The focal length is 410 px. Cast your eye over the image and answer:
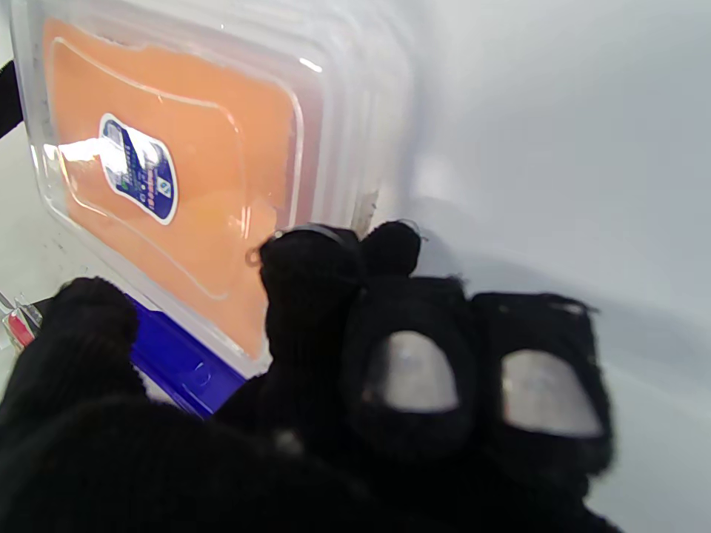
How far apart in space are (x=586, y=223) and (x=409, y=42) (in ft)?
0.218

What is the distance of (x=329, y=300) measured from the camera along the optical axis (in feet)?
0.249

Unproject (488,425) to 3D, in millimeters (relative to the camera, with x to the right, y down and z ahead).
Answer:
(20, 25, 65)

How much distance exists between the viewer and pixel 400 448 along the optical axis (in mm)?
61

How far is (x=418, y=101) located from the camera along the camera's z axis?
0.117 metres

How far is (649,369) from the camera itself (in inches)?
4.54

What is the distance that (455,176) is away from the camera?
0.121 meters

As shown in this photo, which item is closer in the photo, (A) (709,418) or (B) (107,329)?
(B) (107,329)

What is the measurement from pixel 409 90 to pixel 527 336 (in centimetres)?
7.9

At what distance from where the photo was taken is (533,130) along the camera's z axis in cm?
10.5

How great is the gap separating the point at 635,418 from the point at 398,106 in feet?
0.370

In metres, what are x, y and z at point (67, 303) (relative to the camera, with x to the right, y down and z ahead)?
(-0.064, 0.008, 0.084)

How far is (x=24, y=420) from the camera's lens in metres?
0.059

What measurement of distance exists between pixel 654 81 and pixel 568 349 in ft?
0.206

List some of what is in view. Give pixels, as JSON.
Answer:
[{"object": "orange lid", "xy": [166, 169]}]

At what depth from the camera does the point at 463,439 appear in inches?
2.49

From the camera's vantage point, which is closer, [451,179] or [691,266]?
[691,266]

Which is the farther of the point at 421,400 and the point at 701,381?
the point at 701,381
